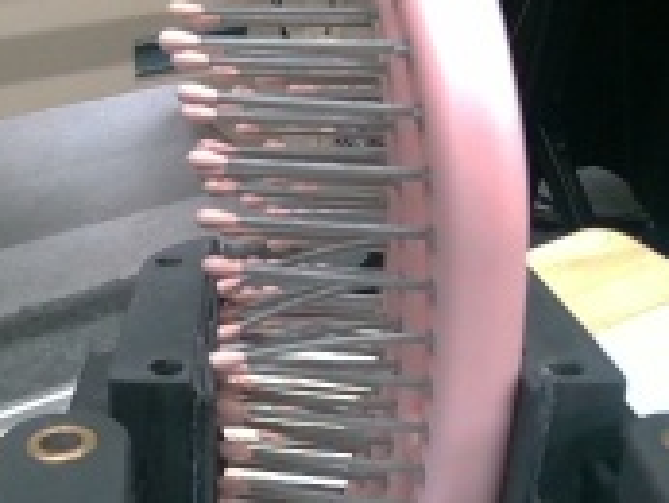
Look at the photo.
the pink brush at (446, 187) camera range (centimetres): 7
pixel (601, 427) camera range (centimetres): 8
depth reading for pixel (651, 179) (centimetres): 162
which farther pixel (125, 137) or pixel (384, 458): pixel (125, 137)
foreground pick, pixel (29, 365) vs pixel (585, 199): pixel (29, 365)
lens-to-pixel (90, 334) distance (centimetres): 140
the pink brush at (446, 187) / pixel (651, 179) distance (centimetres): 165
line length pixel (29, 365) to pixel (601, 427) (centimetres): 137
